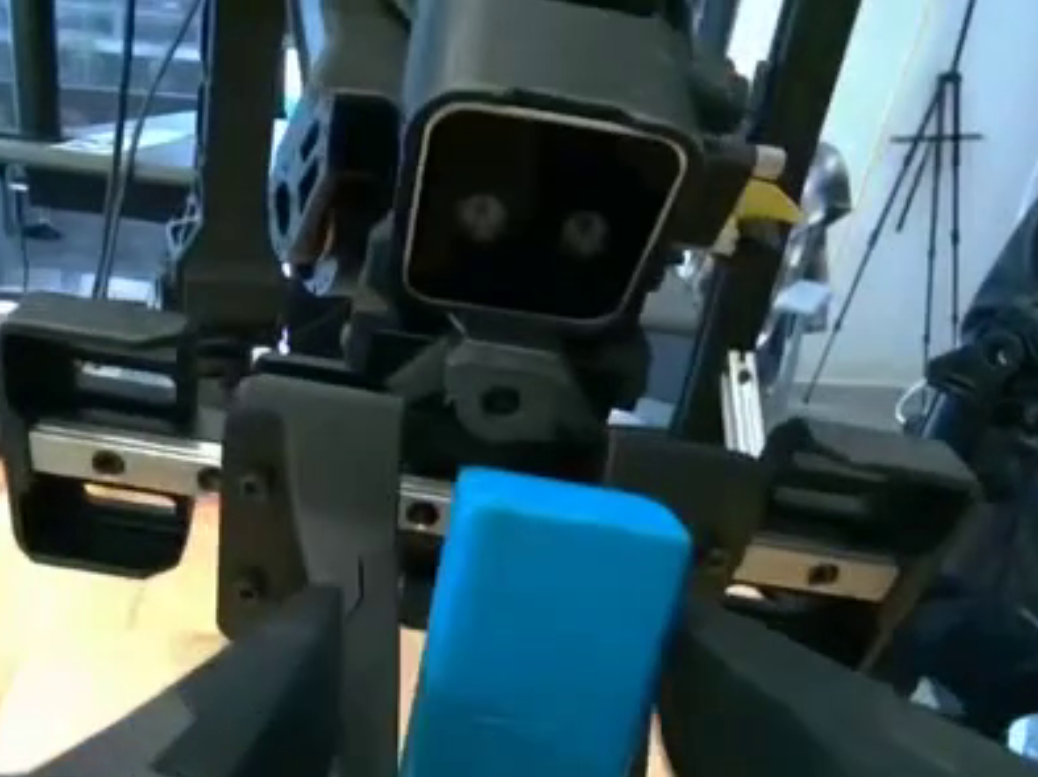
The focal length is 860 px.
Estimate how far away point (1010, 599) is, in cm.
68.3
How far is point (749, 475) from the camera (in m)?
0.143
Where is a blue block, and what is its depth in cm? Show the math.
Location: (536, 686)
Endpoints: (415, 702), (643, 744)
Size in pixels = √((643 − 415)² + (744 − 702)²) = 232 px
Real size ≈ 2.5 cm
Depth = focal length × real size / size in pixels = 860 × 2.5 / 232 = 9.3 cm
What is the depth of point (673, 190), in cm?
14.2
